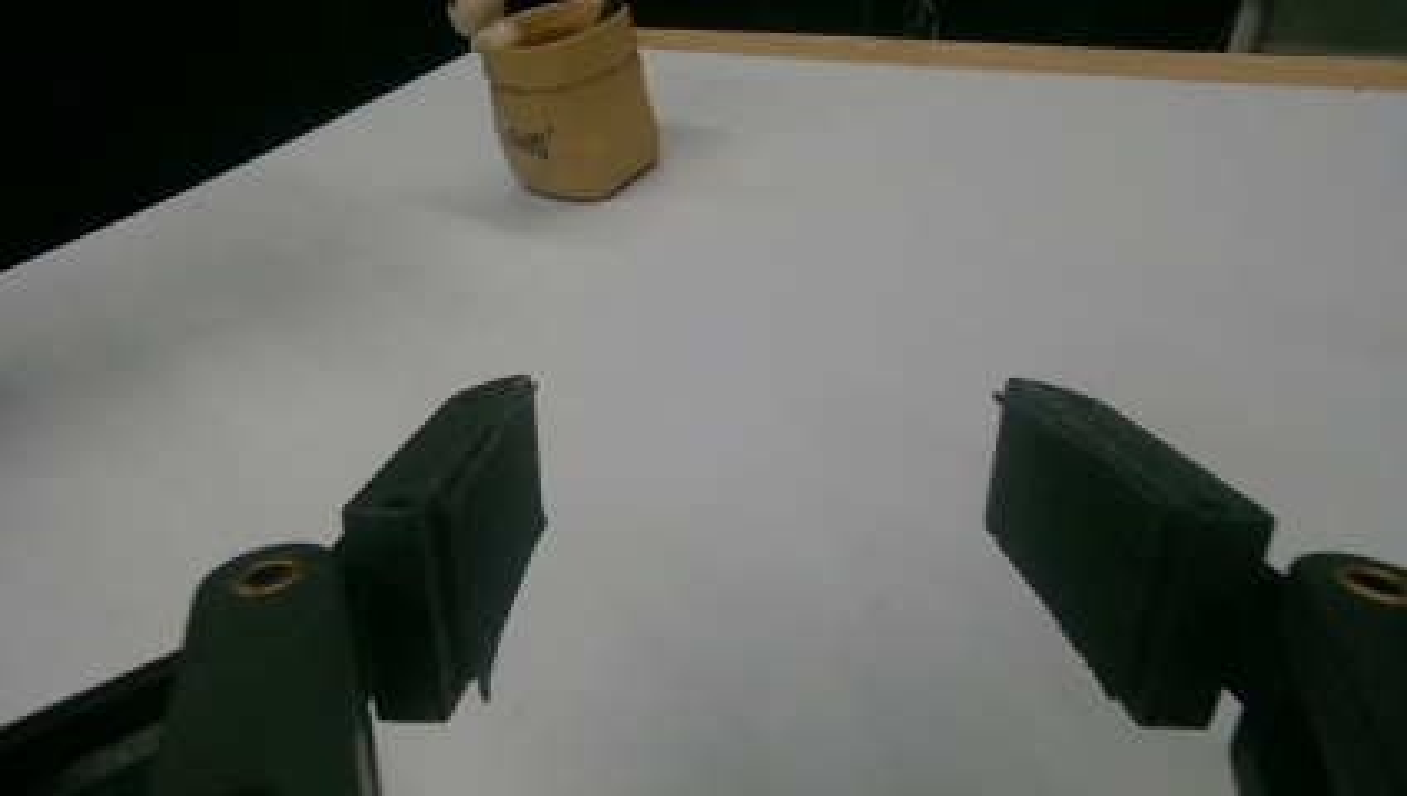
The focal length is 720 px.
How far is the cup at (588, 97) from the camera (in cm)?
36.0
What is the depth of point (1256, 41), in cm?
130.2
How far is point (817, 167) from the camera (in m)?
0.351
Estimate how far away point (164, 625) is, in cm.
20.8
